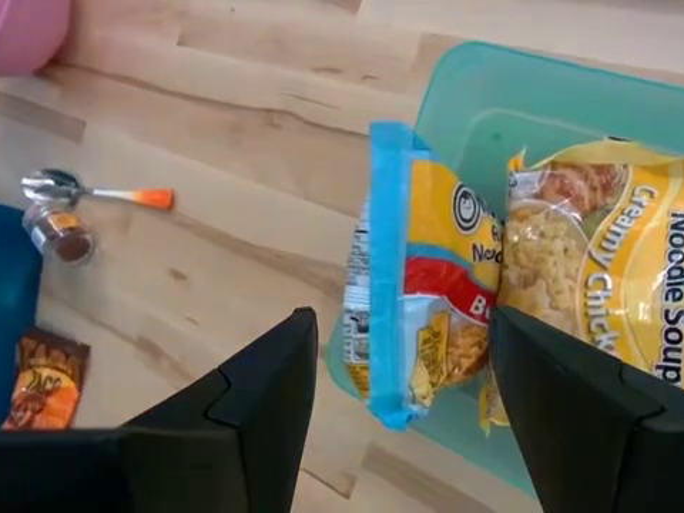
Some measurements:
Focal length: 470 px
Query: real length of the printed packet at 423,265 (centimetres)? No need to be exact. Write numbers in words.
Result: ten centimetres
